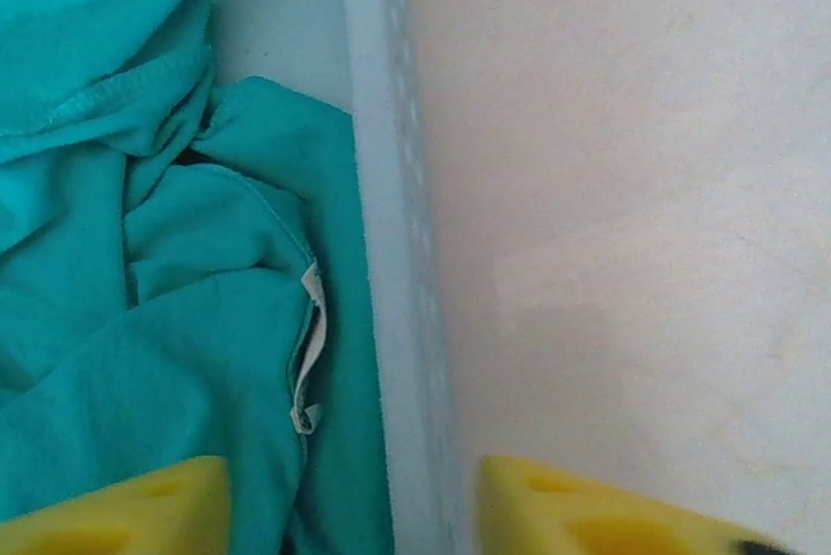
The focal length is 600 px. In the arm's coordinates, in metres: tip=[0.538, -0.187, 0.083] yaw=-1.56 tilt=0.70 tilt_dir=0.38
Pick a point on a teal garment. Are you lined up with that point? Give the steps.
Teal garment: pixel (92, 228)
Where the gripper would land if it went straight down: (420, 448)
Gap right in the image: about -0.072 m
Gap up in the image: about 0.053 m
Image right, in the arm's axes = (cos(yaw), sin(yaw)) = (cos(-1.56), sin(-1.56)) = (0.011, -1.000)
Image up, in the arm's axes = (-sin(yaw), cos(yaw)) = (1.000, 0.011)
Move = gap right * image right + gap up * image up = -0.072 * (0.011, -1.000) + 0.053 * (1.000, 0.011) = (0.052, 0.073) m
New position = tip + move = (0.538, -0.187) + (0.052, 0.073) = (0.590, -0.114) m
Distance to move = sqrt(0.052^2 + 0.073^2) = 0.090 m
Lined up (within 0.02 m)? 0.090 >= 0.02, so no
